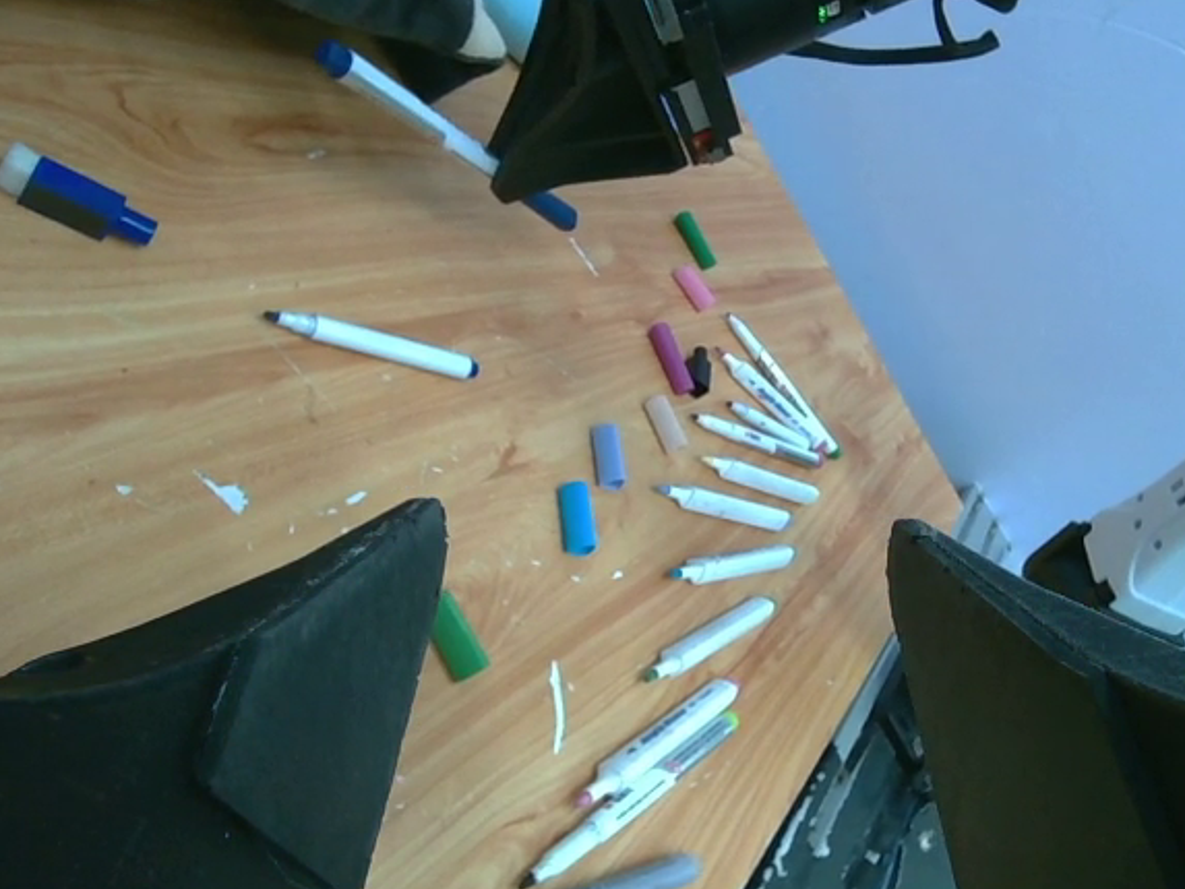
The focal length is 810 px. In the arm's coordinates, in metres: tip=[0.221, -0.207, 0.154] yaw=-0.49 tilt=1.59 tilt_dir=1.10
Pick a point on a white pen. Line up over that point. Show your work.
White pen: pixel (319, 327)
Where the gripper would land: (293, 730)
Gap right in the image ≈ -0.041 m, after correcting for the viewing angle (in raw pixels, the point is right of the landing spot)
Gap up in the image ≈ 0.130 m
Image right, in the arm's axes = (cos(yaw), sin(yaw)) = (cos(-0.49), sin(-0.49)) = (0.882, -0.471)
Image up, in the arm's axes = (-sin(yaw), cos(yaw)) = (0.471, 0.882)
Move = gap right * image right + gap up * image up = -0.041 * (0.882, -0.471) + 0.130 * (0.471, 0.882) = (0.025, 0.134) m
New position = tip + move = (0.221, -0.207) + (0.025, 0.134) = (0.246, -0.073) m
Length of the move = sqrt(0.025^2 + 0.134^2) = 0.136 m
Already lined up (within 0.02 m)? 0.136 >= 0.02, so no
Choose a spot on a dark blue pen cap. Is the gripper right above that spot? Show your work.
Dark blue pen cap: pixel (573, 497)
Where the gripper would land: (293, 730)
Gap right in the image ≈ 0.082 m
Gap up in the image ≈ 0.123 m
Image right, in the arm's axes = (cos(yaw), sin(yaw)) = (cos(-0.49), sin(-0.49)) = (0.882, -0.471)
Image up, in the arm's axes = (-sin(yaw), cos(yaw)) = (0.471, 0.882)
Move = gap right * image right + gap up * image up = 0.082 * (0.882, -0.471) + 0.123 * (0.471, 0.882) = (0.130, 0.070) m
New position = tip + move = (0.221, -0.207) + (0.130, 0.070) = (0.351, -0.137) m
Length of the move = sqrt(0.130^2 + 0.070^2) = 0.148 m
Lined up (within 0.02 m)? 0.148 >= 0.02, so no
